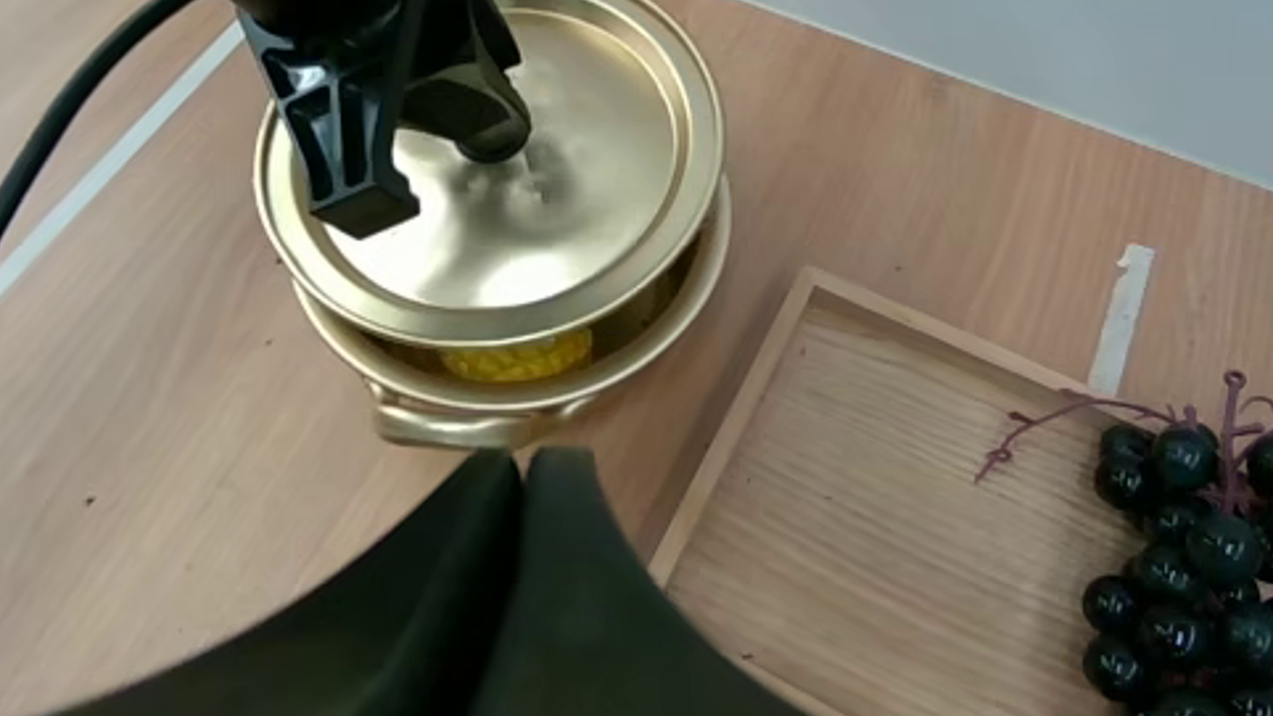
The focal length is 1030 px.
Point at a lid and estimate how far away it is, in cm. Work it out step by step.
Position in the image: (534, 244)
Edge pixels: (301, 284), (706, 72)
Size in the image = sqrt((706 - 301)^2 + (284 - 72)^2) = 457 px
True size: about 16.3 cm
Depth = focal length * true size / size in the image = 1030 * 16.3 / 457 = 36.7 cm
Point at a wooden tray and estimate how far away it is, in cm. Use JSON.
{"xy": [896, 593], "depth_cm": 36.9}
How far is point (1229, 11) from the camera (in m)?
0.415
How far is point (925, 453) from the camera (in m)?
0.398
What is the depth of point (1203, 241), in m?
0.460
